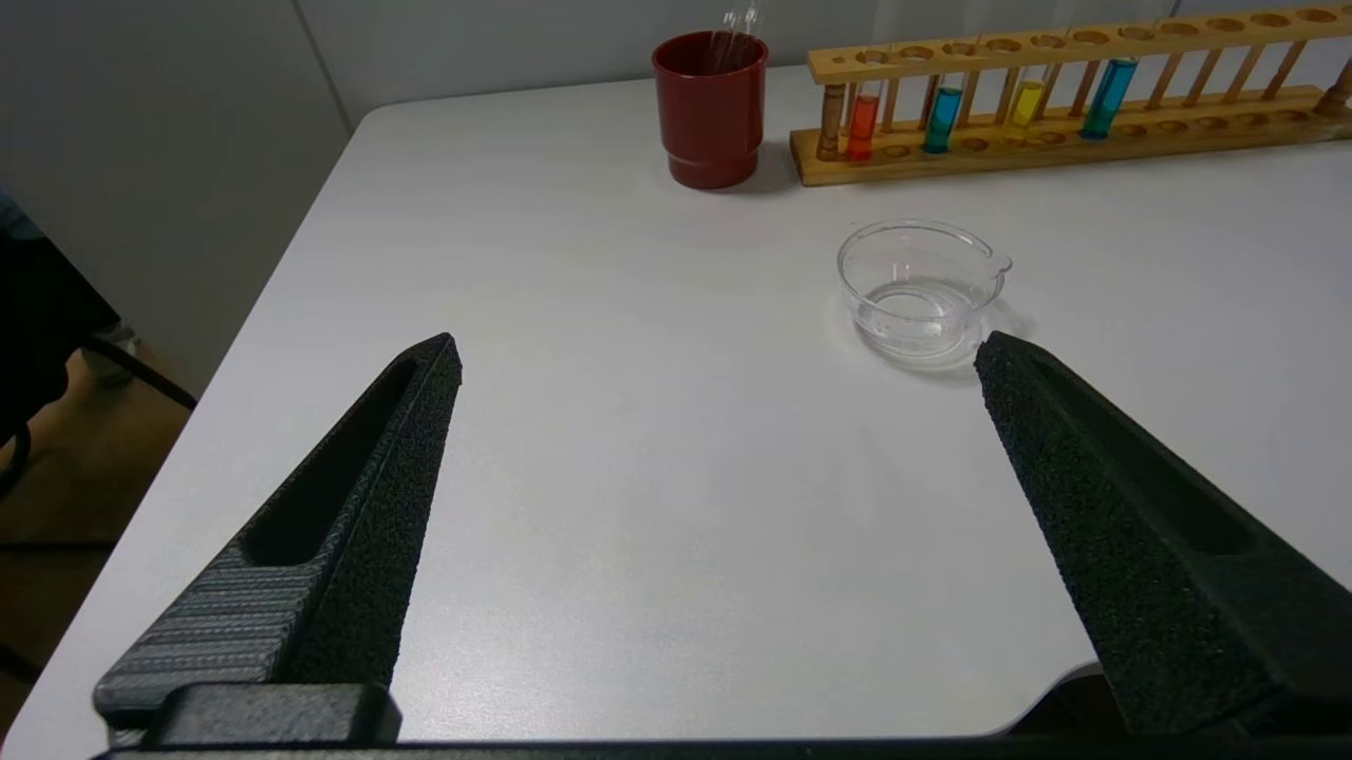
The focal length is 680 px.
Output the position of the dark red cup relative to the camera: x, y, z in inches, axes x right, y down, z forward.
(1.2, -7.4, 18.6)

